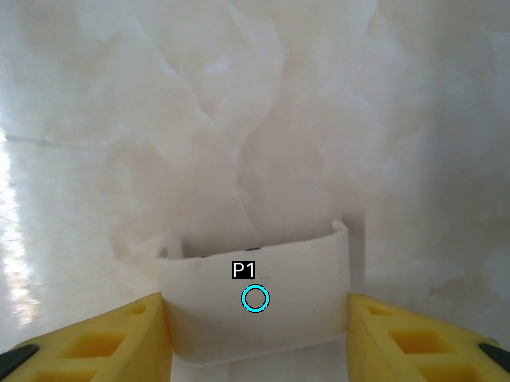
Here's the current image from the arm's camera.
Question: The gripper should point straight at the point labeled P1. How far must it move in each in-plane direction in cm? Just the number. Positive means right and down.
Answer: (-0.1, -1.0)

